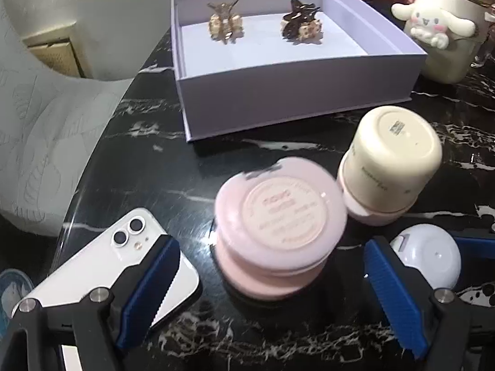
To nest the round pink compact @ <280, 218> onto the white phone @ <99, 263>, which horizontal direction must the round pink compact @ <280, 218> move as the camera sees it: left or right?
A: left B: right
A: left
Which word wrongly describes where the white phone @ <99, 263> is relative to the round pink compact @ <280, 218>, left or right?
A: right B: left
A: right
